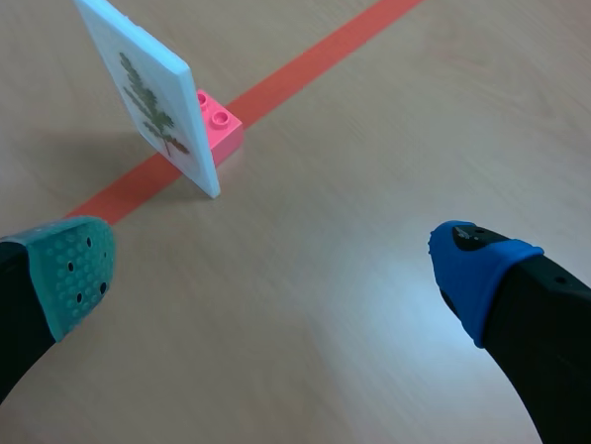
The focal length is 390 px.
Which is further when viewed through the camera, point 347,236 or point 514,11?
point 514,11

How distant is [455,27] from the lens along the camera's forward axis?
0.275 metres

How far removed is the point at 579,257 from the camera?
21.9 centimetres

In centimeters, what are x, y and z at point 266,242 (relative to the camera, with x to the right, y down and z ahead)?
(-1.5, 1.1, 20.8)

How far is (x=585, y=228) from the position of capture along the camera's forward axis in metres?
0.226

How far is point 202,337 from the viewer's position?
7.44 inches

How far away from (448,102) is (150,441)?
0.833ft

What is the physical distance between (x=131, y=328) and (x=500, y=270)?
0.168 meters

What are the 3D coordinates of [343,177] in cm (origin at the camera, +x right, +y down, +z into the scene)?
(2.8, -2.6, 22.5)

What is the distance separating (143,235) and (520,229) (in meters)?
0.213

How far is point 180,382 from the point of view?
181 millimetres

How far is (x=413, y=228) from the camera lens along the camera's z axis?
0.218m

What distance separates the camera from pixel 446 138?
241mm

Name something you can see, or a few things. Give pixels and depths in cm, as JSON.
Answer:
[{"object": "pink toy brick", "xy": [221, 128], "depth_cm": 21.4}]

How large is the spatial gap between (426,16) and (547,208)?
6.30 inches

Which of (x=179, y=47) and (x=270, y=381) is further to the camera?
(x=179, y=47)

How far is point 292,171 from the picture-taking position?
0.224m

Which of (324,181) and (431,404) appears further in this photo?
(324,181)
